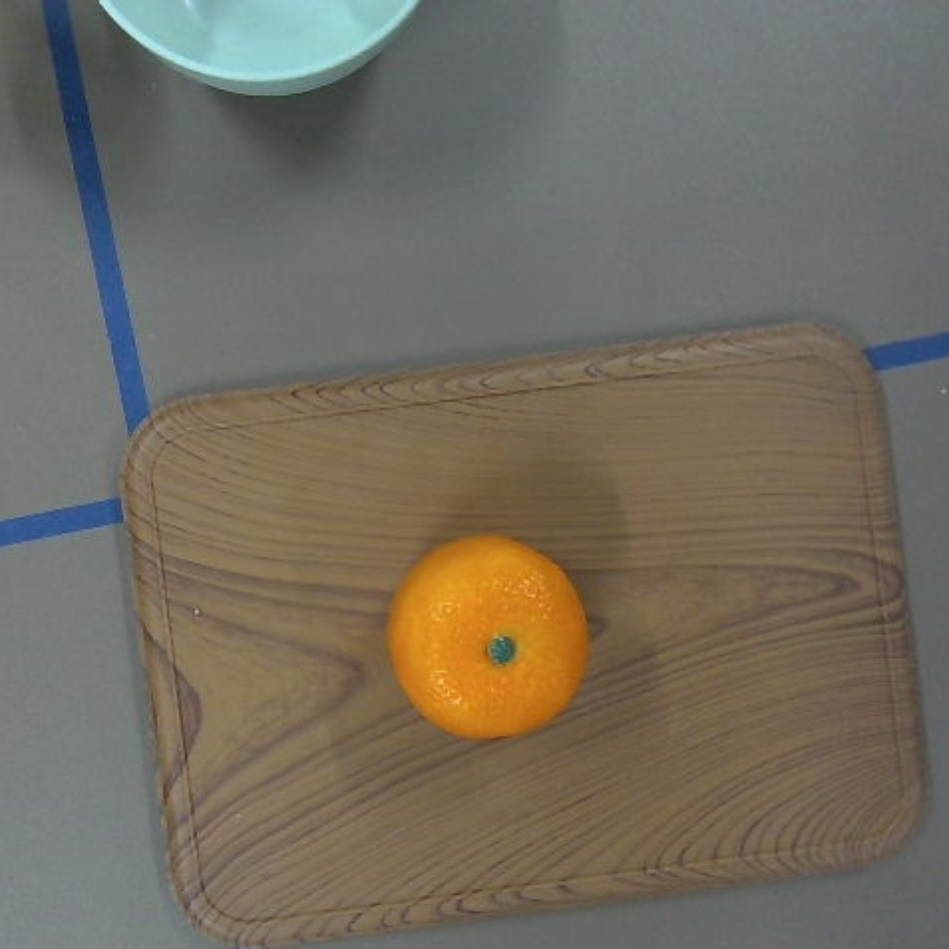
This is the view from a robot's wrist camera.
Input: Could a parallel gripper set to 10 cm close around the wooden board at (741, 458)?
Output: No
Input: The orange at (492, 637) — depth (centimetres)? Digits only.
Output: 30.6
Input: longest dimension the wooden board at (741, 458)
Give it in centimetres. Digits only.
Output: 29.7
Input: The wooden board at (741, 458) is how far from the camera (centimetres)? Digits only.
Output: 36.1
